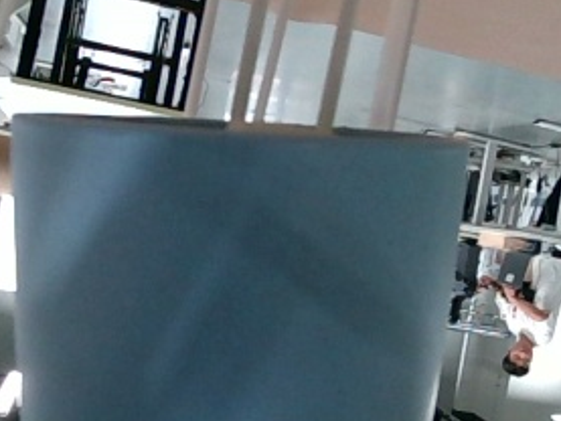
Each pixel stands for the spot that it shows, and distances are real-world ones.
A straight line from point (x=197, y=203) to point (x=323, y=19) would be 56.8 centimetres long.
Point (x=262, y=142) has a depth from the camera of 10.3 centimetres.
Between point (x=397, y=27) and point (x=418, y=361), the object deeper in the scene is point (x=397, y=27).
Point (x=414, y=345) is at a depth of 12.2 centimetres.
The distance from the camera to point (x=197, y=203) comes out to 10.6 centimetres.
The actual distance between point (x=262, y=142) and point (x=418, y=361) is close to 4.5 centimetres.
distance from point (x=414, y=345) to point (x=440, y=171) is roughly 2.7 centimetres
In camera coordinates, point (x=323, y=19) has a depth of 64.9 centimetres.
